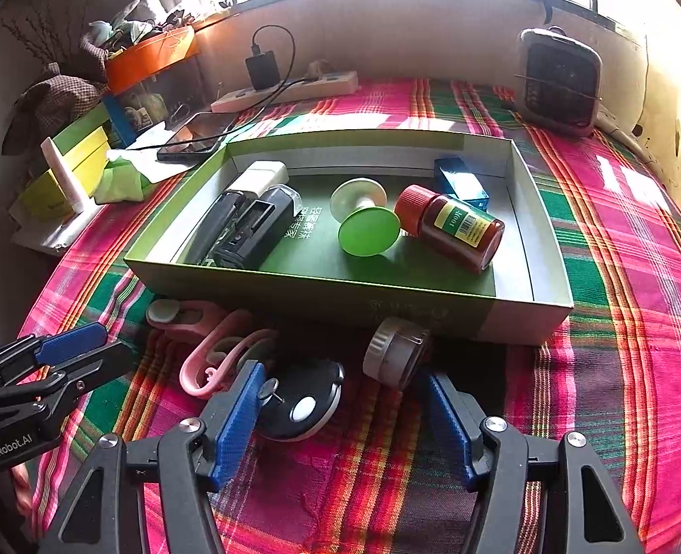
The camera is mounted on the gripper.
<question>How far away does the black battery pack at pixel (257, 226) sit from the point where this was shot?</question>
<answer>Roughly 6.8 inches.</answer>
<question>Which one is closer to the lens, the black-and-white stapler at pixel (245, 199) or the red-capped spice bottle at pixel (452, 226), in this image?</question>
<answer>The red-capped spice bottle.</answer>
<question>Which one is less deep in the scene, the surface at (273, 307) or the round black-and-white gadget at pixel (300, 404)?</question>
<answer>The round black-and-white gadget at pixel (300, 404).</answer>
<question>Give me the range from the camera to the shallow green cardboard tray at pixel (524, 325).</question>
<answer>Roughly 4.2 inches.</answer>
